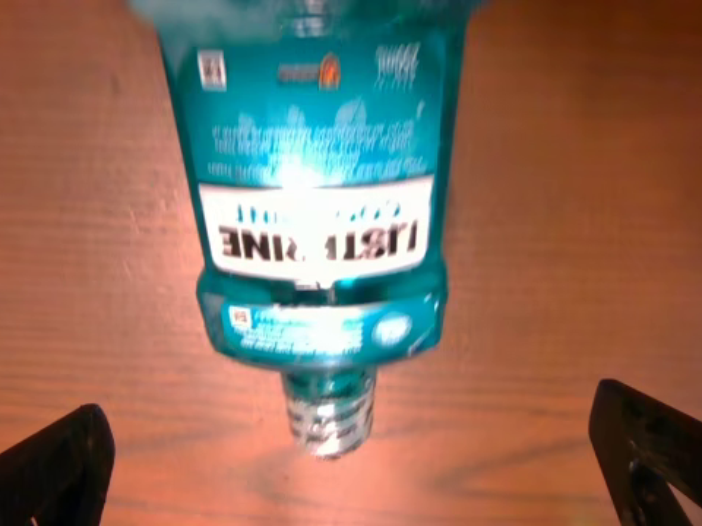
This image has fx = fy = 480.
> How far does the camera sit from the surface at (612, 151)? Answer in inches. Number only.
5.8
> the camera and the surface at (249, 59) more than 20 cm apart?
No
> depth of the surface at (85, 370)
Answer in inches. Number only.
7.2
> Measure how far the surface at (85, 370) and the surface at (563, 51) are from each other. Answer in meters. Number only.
0.199
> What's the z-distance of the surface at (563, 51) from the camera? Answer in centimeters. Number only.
13.1
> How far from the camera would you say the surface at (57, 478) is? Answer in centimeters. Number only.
7.5
